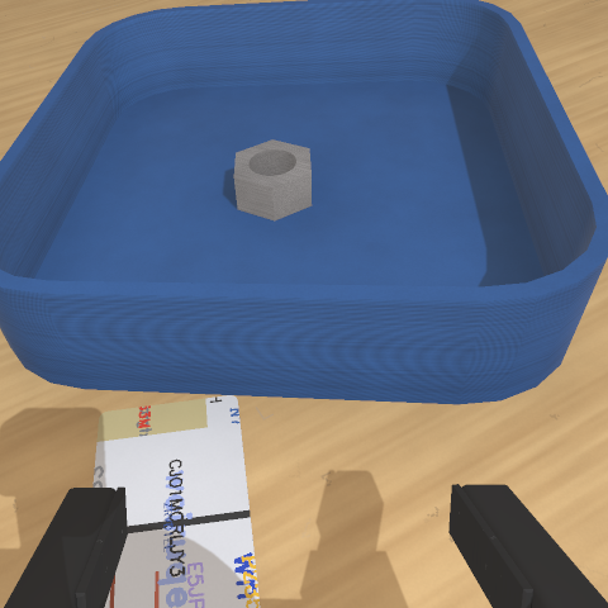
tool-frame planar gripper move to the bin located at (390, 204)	6.5 cm right, 6.1 cm up.
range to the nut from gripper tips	18.7 cm.
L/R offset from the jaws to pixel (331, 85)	4.9 cm right.
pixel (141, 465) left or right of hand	Left.
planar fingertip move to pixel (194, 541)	2.6 cm left, 4.1 cm down.
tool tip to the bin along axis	18.5 cm.
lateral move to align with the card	3.2 cm left.
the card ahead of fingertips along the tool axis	6.1 cm.
